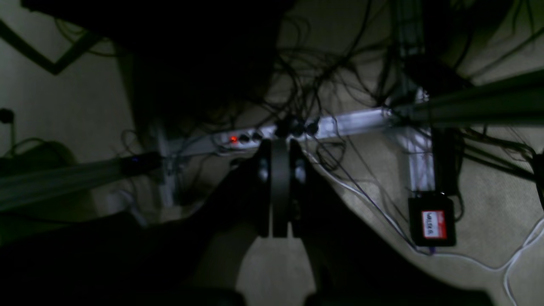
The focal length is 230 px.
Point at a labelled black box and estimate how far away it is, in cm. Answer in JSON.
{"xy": [432, 222], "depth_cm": 61.4}
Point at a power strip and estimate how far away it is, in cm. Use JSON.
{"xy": [239, 140], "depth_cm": 68.5}
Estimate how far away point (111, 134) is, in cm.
88.7
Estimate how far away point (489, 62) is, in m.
0.592
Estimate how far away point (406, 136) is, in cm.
61.5
